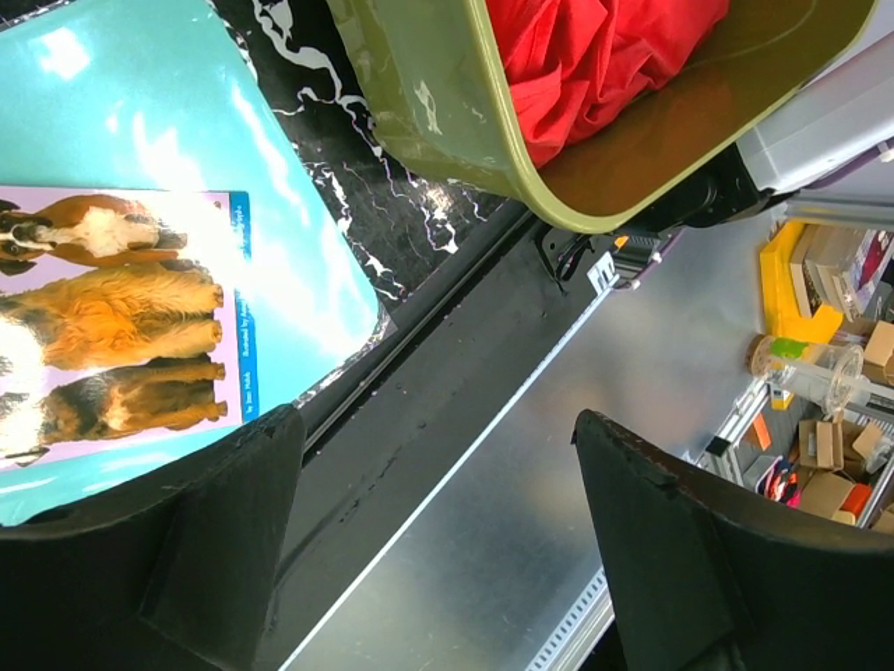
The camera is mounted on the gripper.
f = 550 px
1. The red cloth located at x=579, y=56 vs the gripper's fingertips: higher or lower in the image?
higher
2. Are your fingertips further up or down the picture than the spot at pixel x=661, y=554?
up
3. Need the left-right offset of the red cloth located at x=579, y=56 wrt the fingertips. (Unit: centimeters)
8.1 centimeters to the right
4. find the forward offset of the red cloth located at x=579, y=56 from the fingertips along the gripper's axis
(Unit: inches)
10.6 inches
